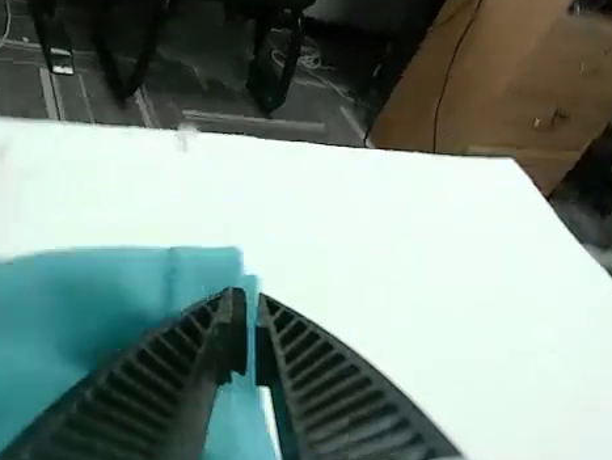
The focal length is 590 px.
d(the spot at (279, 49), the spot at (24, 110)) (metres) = 0.89
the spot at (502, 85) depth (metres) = 1.55
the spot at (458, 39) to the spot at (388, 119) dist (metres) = 0.33
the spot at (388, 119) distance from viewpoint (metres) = 1.90
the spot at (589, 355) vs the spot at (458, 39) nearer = spot at (589, 355)
